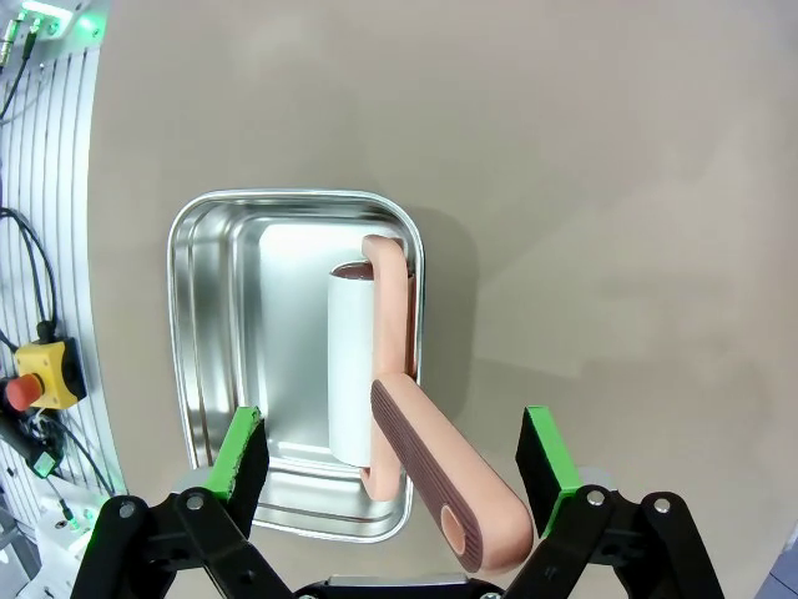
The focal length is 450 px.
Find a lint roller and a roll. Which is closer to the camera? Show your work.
Lint roller: at (483, 521), depth: about 10.6 cm
Roll: at (350, 292), depth: about 19.9 cm
Depths: 10.6 < 19.9
Closer to the camera: lint roller
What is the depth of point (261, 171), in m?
0.248
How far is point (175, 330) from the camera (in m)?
0.213
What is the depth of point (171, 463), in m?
0.302
